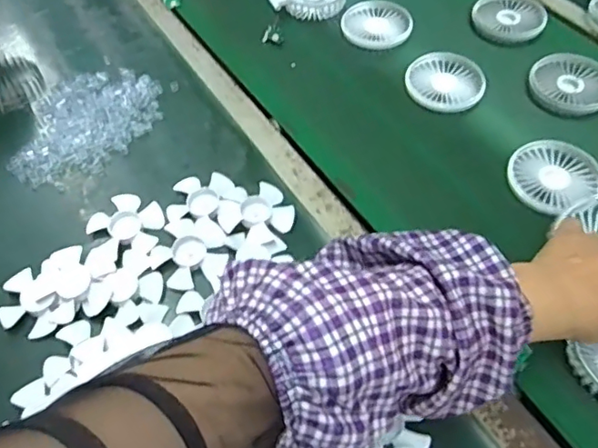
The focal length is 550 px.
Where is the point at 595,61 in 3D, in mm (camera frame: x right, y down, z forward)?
(350, -193, 664)

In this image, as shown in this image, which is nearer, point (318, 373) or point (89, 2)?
point (318, 373)

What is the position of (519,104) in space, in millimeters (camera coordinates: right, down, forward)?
(253, -139, 644)

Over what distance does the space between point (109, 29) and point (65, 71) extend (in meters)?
0.09

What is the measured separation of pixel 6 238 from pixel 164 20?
36.8 centimetres

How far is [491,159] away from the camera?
586mm

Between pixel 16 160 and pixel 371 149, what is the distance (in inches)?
15.15

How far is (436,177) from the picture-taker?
0.57m

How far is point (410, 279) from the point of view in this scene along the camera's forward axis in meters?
0.32

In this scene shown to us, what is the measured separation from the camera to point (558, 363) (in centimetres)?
46.4

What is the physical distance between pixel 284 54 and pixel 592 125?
36.4 centimetres

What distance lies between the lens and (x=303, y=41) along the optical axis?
703 mm

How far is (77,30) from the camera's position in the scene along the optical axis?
70.6 cm

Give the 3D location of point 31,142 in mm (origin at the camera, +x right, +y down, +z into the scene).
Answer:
(-295, -90, 588)

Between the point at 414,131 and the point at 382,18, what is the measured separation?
0.638 feet

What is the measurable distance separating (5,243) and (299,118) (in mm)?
341

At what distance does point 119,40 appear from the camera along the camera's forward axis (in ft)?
2.25

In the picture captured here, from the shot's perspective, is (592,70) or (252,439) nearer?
(252,439)

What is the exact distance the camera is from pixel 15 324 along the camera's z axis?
46.9cm

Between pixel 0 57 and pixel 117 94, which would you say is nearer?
pixel 117 94

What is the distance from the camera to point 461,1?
74.7 centimetres

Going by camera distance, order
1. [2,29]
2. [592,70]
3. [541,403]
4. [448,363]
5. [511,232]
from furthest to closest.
[2,29] > [592,70] > [511,232] > [541,403] > [448,363]

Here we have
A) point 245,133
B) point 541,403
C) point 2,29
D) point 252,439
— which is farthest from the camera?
point 2,29
